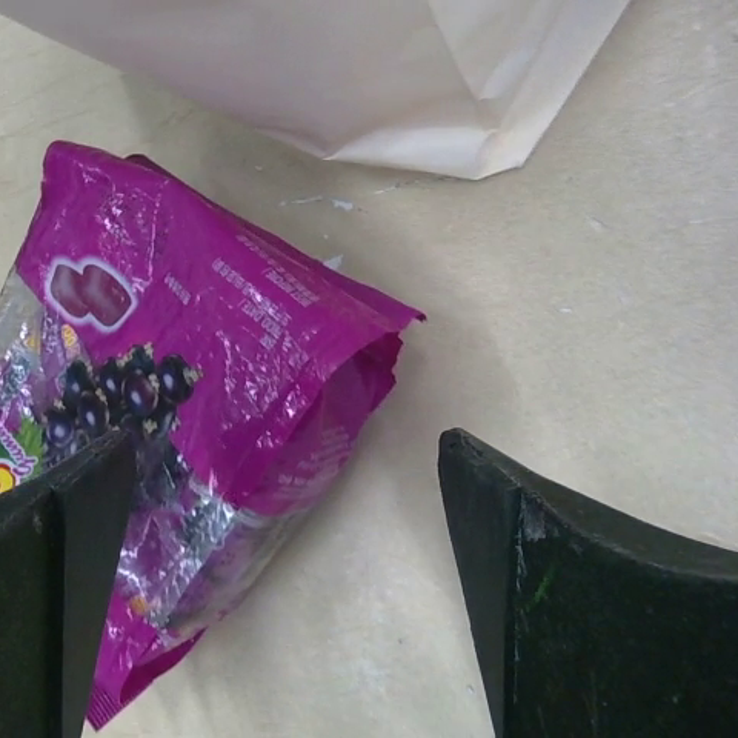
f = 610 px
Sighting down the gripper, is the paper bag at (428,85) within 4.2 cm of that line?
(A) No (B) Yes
(A)
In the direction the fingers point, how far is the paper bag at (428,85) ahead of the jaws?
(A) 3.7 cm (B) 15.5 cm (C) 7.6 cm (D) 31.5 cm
(C)
